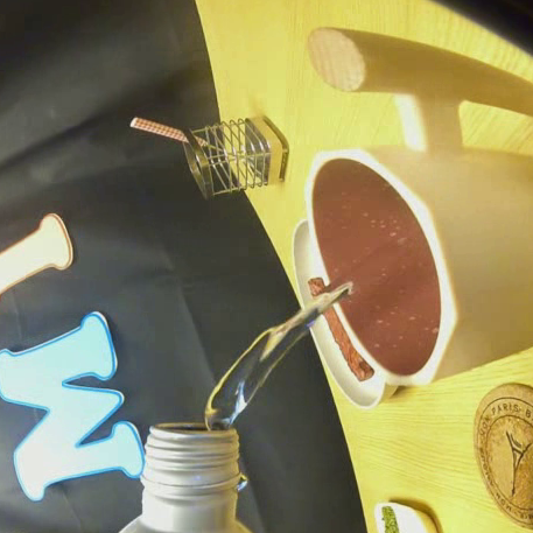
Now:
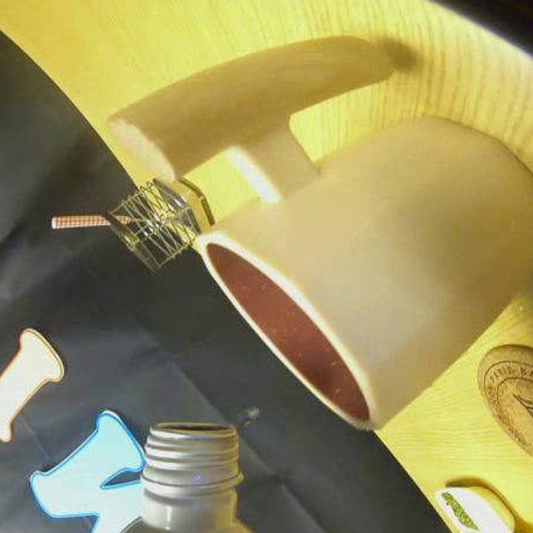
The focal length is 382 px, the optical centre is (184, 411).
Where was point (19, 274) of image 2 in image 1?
[66, 164]
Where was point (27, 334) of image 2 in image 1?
[50, 218]
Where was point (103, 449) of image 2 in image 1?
[79, 347]
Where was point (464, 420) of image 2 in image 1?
[441, 443]
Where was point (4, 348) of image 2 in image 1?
[22, 224]
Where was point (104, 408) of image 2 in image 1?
[95, 309]
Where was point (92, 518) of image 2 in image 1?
[42, 412]
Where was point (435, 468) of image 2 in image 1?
[387, 481]
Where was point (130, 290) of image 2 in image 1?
[171, 209]
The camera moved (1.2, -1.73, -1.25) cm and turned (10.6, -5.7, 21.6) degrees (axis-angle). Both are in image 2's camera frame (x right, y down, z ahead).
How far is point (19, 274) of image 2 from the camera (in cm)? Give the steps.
Same point in image 1: (66, 164)
Lens distortion: too large to triangulate
Estimated depth ≈ 84.7 cm
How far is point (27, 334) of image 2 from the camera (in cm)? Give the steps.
Same point in image 1: (50, 218)
Lens distortion: too large to triangulate
Estimated depth ≈ 83.4 cm
